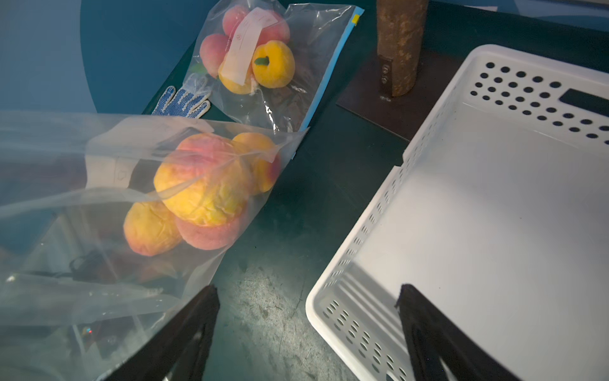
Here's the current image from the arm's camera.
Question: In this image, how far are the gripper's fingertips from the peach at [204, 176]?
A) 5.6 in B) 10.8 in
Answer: A

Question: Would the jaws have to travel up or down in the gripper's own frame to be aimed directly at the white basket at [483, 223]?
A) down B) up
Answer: A

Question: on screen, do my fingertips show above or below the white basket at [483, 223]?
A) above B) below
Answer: B

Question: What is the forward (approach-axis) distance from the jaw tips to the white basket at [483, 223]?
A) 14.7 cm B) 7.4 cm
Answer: A

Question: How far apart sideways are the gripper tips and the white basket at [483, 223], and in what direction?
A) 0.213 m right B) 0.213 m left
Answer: A

